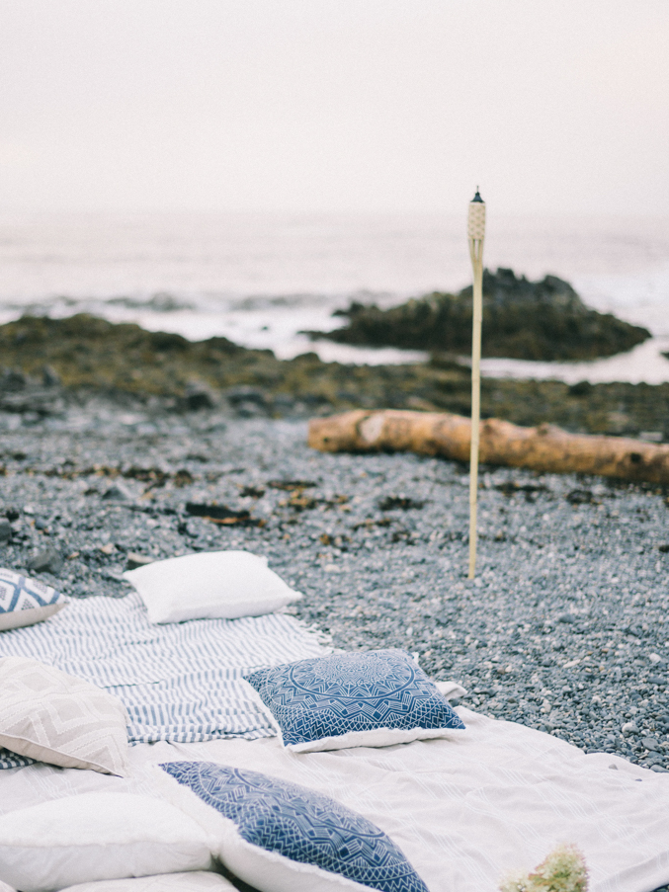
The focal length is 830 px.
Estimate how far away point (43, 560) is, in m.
6.273
